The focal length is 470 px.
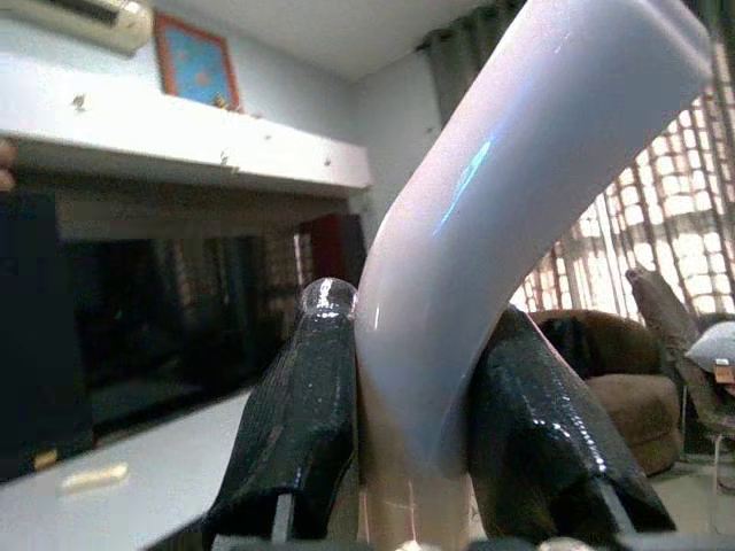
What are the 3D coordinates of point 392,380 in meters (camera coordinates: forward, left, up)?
(0.068, -0.003, -0.016)

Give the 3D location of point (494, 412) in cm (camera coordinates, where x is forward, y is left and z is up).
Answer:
(6.1, -1.6, -1.9)

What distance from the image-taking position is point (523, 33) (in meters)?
0.06

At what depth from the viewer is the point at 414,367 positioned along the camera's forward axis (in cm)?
6.7

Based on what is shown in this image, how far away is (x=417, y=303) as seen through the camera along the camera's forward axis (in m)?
0.07

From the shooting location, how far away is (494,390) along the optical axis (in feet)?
0.20

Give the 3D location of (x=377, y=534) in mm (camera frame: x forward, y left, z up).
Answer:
(77, -1, -44)

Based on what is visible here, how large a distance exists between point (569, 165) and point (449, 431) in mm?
41

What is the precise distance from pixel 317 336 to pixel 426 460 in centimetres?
2.6

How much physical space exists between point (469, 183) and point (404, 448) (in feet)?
0.13

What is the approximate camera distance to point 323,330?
0.07 metres

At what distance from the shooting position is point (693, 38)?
64 mm

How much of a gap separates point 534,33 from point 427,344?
1.74 inches

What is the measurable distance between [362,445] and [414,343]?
0.02 m

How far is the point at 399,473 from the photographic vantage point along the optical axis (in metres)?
0.07

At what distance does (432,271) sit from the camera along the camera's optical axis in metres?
0.06

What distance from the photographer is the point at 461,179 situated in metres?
0.06
